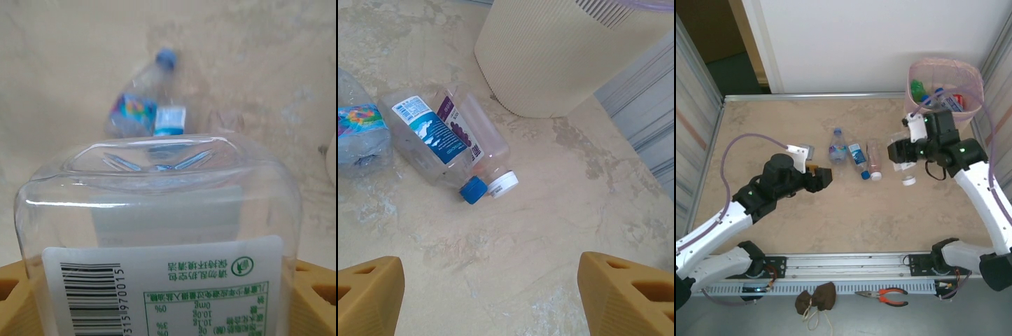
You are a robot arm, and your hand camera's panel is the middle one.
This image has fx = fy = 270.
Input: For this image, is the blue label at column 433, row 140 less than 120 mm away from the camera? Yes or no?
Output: No.
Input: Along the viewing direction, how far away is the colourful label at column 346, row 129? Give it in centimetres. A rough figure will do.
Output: 26 cm.
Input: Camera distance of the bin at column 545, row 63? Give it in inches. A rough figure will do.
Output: 16 in.
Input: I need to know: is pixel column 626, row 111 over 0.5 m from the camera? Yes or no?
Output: Yes.
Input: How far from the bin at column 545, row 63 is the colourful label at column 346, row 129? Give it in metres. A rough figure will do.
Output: 0.29 m.
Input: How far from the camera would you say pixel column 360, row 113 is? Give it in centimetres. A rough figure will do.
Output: 27 cm.
